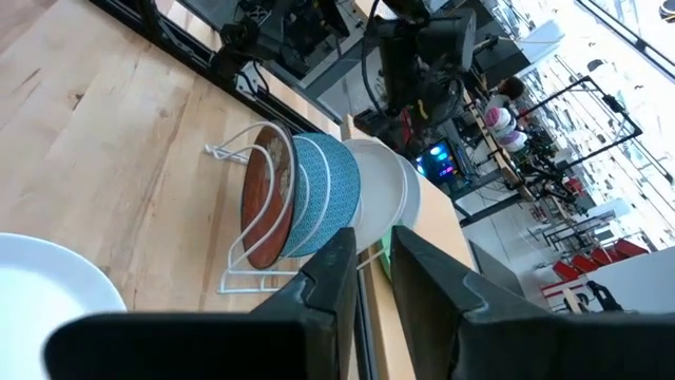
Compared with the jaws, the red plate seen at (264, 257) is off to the left.
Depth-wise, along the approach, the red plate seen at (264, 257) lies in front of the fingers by 13 inches.
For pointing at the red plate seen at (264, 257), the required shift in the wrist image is down.
